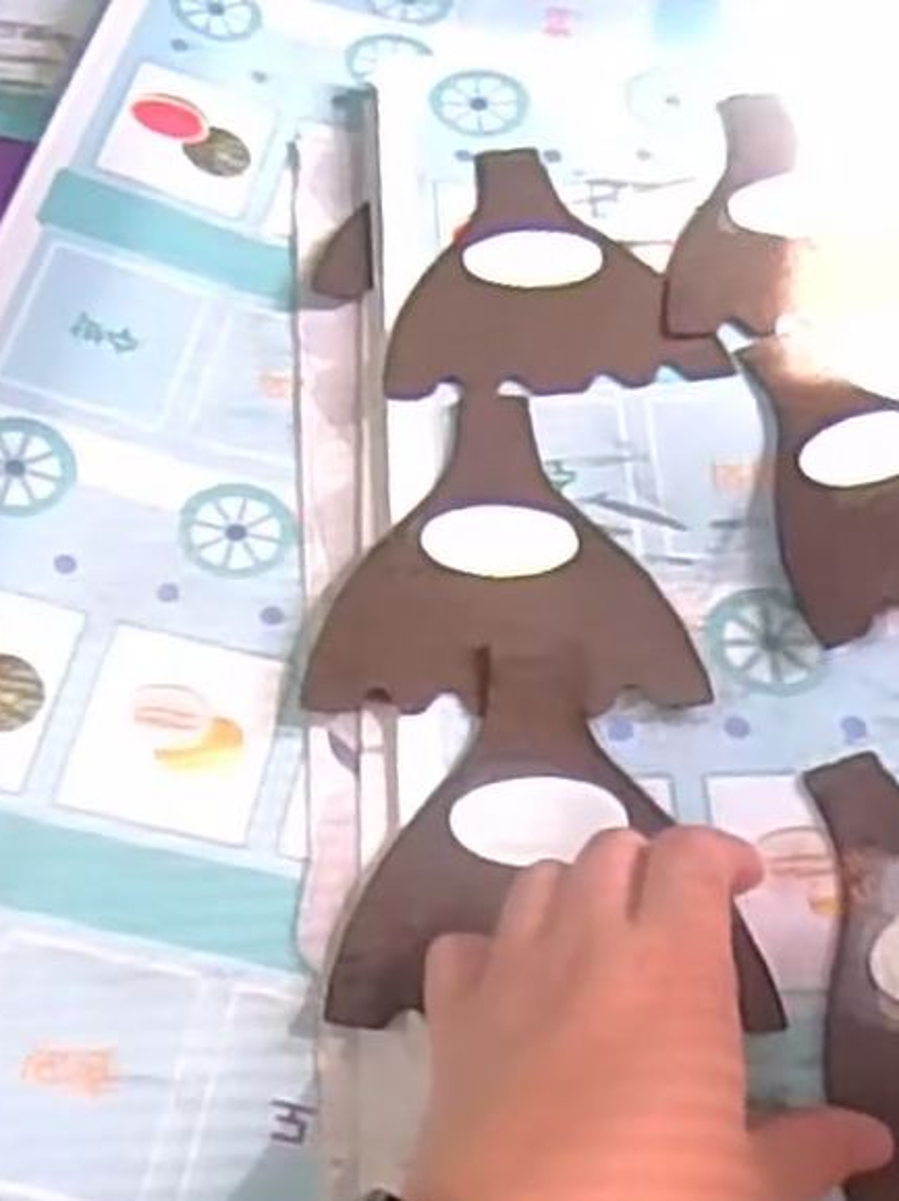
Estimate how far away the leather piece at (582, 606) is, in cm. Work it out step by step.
Edges: (302, 685), (711, 685)
True span ≈ 13.3 cm
Span in pixels = 711 - 302 = 409 px
Focal length ≈ 1520 px
Depth = focal length × true span / span in pixels = 1520 × 13.3 / 409 = 49.4 cm
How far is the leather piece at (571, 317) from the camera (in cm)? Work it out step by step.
Edges: (384, 362), (731, 362)
True span ≈ 12.7 cm
Span in pixels = 731 - 384 = 347 px
Depth = focal length × true span / span in pixels = 1520 × 12.7 / 347 = 55.6 cm
